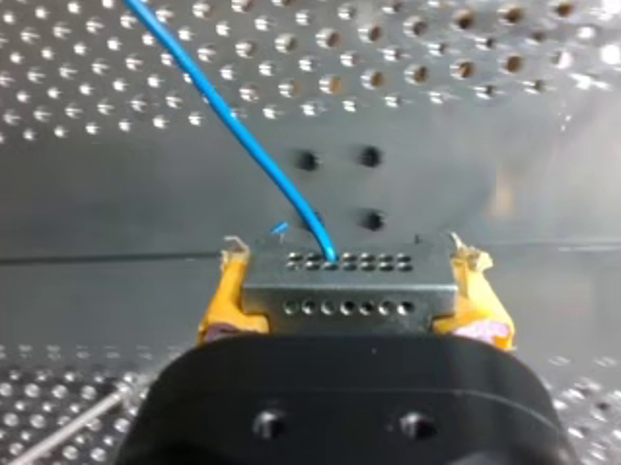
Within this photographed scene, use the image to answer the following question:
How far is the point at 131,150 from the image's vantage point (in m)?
0.311

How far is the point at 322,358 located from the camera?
83 millimetres

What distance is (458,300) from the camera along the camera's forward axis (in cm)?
11.7

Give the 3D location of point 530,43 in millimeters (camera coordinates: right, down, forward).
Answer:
(92, -79, 241)

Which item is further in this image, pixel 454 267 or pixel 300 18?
pixel 300 18

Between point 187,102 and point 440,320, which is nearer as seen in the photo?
point 440,320

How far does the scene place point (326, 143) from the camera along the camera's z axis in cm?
27.7

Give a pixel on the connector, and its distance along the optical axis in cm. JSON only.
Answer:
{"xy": [347, 290], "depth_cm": 11.5}

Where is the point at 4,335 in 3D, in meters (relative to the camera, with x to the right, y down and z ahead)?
(-0.183, 0.062, 0.363)

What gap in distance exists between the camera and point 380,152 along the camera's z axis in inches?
10.64

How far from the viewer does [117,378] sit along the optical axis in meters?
0.344

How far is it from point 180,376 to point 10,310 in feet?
1.042

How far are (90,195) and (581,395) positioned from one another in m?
0.269

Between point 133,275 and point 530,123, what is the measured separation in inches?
8.62

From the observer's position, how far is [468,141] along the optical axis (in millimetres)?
257

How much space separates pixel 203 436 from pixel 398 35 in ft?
0.729

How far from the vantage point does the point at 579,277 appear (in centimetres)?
25.4

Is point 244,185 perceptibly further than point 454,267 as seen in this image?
Yes
